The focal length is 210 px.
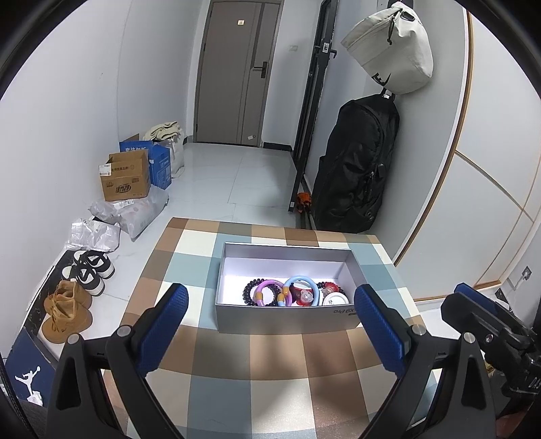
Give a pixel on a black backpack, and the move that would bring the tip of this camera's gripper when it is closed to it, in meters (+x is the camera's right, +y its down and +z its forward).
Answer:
(355, 168), offset (0.227, -0.198, 0.372)

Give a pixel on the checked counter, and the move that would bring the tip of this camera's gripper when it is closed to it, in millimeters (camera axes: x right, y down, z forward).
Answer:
(257, 375), offset (-13, 123, 56)

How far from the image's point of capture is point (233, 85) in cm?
197.0

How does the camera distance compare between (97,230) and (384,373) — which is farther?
(97,230)

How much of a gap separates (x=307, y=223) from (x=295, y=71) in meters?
1.912

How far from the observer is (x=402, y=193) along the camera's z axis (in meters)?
0.478

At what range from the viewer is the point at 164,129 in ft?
3.880

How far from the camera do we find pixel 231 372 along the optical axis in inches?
7.29

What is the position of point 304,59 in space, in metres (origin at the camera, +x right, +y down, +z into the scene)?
(0.401, -1.970, 1.771)

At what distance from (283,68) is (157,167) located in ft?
6.052

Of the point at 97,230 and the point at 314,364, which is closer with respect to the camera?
the point at 314,364

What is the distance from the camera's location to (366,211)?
0.537 meters

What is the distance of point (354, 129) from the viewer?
481 mm

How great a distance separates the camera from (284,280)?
1.009 feet

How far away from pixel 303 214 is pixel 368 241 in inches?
33.59

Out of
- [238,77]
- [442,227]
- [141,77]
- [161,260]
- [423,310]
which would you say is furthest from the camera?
[238,77]

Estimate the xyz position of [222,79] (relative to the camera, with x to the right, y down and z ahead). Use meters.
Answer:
(-0.551, -1.761, 1.912)

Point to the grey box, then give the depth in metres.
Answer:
[284, 317], 0.208 metres

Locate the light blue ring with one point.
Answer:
(301, 285)

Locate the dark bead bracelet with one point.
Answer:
(252,290)

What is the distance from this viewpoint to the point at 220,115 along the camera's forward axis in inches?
86.65

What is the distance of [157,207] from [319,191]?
0.878m
